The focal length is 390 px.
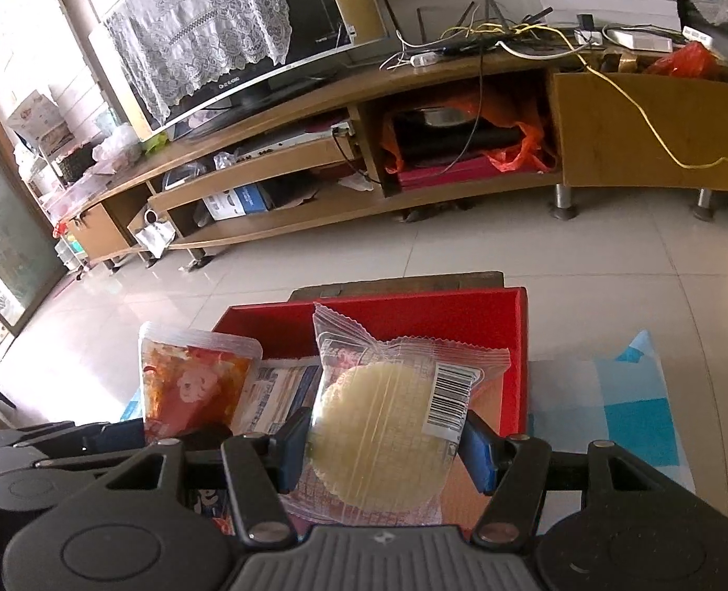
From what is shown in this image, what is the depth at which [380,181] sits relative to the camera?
84.0 centimetres

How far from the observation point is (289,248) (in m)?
1.100

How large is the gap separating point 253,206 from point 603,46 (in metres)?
0.957

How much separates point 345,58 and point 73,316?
1.657 m

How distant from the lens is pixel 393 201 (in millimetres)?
855

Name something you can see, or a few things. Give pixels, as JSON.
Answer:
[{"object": "clear wrapped round cracker", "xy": [380, 434]}, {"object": "red box", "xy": [516, 371]}]

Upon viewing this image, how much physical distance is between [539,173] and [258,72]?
29.31 inches

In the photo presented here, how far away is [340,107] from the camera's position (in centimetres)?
73.8

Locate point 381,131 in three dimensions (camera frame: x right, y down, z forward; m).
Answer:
(0.035, -0.352, 0.784)

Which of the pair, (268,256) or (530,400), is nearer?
(530,400)

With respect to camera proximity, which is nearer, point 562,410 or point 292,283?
point 562,410

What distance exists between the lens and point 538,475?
7.1 centimetres

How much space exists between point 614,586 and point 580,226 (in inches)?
34.84

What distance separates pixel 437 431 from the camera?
117 millimetres

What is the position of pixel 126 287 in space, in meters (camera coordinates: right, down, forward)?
(-0.999, -0.053, 1.427)

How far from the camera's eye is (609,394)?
24.2 cm

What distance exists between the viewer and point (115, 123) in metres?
1.272

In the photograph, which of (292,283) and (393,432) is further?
(292,283)
